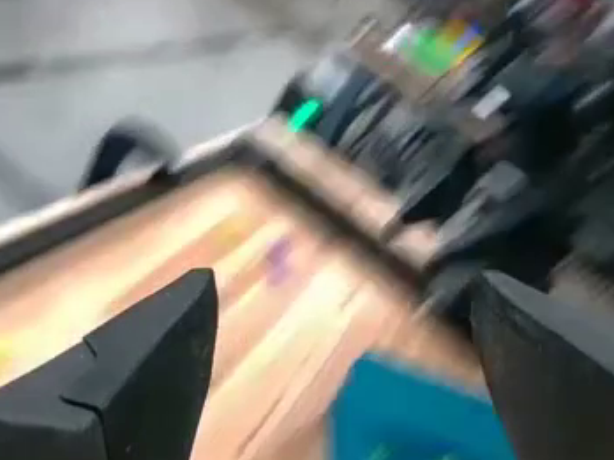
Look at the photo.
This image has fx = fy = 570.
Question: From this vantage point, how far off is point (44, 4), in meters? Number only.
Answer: 2.940

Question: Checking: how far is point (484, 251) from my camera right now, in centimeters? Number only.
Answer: 38.4

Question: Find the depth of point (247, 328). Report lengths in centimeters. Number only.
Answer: 54.4

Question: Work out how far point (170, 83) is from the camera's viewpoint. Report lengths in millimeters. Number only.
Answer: 2945

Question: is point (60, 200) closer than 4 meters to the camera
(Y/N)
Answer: Y

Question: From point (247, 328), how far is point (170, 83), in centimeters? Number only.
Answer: 263.5

